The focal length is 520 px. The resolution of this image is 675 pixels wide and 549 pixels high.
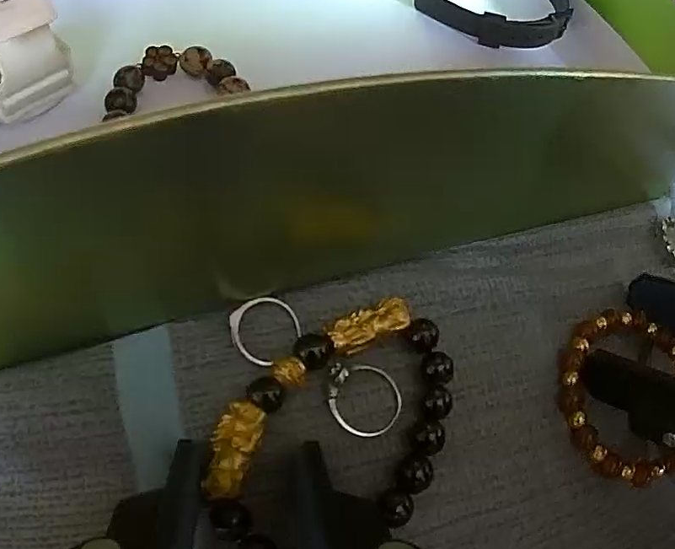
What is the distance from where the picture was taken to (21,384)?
111 mm

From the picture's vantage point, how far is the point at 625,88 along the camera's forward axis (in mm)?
108

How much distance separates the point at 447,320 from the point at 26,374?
11.6 centimetres

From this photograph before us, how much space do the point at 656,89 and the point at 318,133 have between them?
0.319ft

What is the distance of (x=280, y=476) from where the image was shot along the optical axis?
4.64 inches

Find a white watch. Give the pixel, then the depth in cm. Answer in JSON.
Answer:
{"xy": [8, 34], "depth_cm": 10.3}

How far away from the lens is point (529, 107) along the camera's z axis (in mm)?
102

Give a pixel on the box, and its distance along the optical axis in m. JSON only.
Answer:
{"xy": [244, 196], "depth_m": 0.094}

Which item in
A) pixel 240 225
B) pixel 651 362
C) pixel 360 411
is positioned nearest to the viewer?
pixel 240 225

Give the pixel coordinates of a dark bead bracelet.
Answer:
[173,78]

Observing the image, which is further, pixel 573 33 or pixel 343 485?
pixel 573 33

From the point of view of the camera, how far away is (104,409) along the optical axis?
0.114 m

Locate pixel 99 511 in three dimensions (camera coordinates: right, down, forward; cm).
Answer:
(-5.4, 5.5, 10.3)

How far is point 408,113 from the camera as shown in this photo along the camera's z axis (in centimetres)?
9.0

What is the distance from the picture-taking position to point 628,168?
0.153 meters

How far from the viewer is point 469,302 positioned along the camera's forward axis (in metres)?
0.151

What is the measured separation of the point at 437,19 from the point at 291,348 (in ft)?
0.574

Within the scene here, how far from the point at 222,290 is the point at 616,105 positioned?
112 mm

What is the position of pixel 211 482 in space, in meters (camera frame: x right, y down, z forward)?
(-0.027, 0.047, 0.108)

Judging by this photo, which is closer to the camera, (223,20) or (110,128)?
(110,128)
